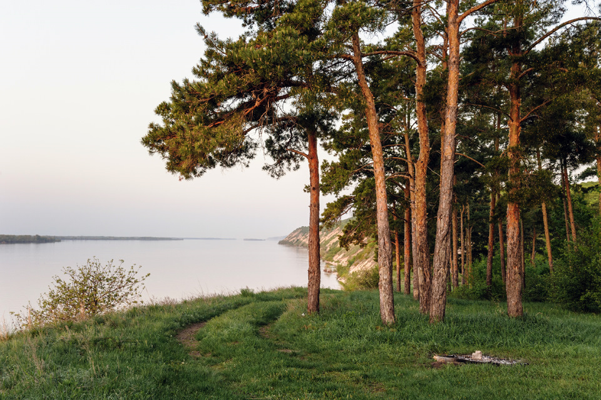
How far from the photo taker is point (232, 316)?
37.1 ft

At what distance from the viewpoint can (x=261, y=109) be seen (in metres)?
11.6

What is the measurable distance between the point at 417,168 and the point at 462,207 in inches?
586

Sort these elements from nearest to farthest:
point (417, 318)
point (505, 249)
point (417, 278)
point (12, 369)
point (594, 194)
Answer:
point (12, 369), point (417, 318), point (417, 278), point (505, 249), point (594, 194)

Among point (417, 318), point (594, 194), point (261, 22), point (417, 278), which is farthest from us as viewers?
point (594, 194)

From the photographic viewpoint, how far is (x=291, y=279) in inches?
1881

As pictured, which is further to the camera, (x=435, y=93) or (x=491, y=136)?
(x=491, y=136)

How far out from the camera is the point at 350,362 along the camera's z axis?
693 cm

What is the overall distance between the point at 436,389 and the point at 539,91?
11.7 meters

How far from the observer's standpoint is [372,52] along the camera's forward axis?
402 inches

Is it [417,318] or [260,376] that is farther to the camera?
[417,318]

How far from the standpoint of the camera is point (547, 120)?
1155cm

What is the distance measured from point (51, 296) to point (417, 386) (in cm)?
1312

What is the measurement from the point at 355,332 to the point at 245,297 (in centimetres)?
847

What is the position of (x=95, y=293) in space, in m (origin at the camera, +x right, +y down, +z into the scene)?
(-8.01, 3.67, 12.79)

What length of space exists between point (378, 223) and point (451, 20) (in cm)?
658

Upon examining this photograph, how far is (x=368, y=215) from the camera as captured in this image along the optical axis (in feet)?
63.2

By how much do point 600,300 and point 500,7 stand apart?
516 inches

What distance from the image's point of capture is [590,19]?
938 cm

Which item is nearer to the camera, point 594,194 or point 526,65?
point 526,65

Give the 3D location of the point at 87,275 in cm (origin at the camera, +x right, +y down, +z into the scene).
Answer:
(-827, 292, 1271)

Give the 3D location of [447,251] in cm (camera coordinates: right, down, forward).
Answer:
(437, 154, 972)

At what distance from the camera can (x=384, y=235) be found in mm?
9961
